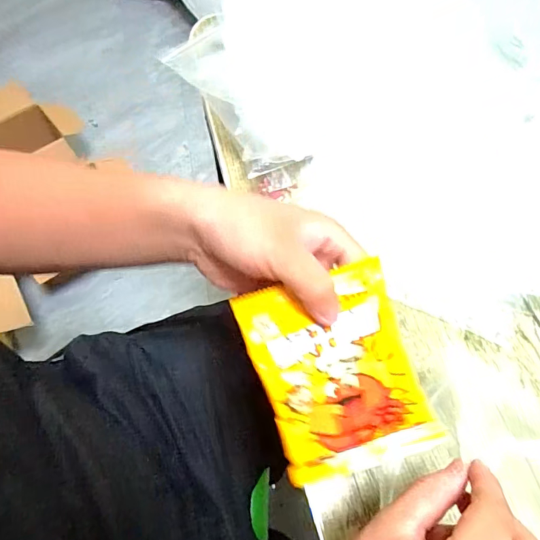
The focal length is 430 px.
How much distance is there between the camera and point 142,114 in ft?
4.70

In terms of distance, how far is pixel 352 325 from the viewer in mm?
263

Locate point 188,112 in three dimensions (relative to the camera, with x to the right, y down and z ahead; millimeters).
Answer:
(-272, -526, 1432)

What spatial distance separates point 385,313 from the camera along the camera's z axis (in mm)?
265

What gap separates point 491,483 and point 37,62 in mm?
1946

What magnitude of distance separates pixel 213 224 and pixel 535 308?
285 millimetres

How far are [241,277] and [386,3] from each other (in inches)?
15.29

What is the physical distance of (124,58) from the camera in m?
1.59

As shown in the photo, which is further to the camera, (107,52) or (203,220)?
(107,52)

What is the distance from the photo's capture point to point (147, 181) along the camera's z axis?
283 mm

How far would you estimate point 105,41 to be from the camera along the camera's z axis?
1.62 metres

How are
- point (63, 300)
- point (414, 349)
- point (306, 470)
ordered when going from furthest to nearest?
point (63, 300) > point (414, 349) > point (306, 470)

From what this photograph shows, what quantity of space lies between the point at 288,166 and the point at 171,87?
1.20m

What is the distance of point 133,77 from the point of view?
5.006ft

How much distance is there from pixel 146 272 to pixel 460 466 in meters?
1.02

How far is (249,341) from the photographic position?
262mm

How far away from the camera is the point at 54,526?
0.906 feet

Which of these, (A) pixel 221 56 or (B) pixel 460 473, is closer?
(B) pixel 460 473

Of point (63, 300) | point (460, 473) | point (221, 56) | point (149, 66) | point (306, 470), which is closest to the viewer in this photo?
point (460, 473)

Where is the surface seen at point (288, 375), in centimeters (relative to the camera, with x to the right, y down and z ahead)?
(1.1, 6.4, 25.9)

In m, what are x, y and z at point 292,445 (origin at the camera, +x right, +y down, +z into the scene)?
(0.013, 0.106, 0.260)

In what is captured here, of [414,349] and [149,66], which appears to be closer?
[414,349]

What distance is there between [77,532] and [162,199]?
23.1 centimetres
